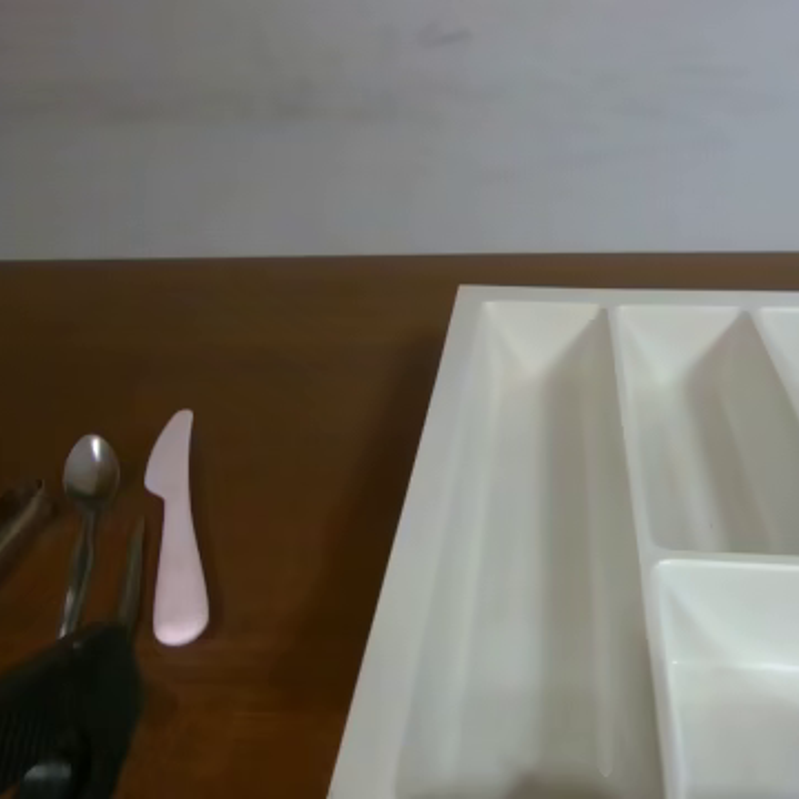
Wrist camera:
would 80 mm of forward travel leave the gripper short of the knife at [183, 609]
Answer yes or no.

yes

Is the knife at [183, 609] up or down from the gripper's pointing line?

down

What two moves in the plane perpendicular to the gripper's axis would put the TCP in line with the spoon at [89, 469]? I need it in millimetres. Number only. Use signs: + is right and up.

[-205, -123]

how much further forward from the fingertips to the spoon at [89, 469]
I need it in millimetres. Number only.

247

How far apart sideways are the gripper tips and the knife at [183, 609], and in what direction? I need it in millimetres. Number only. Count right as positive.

-127

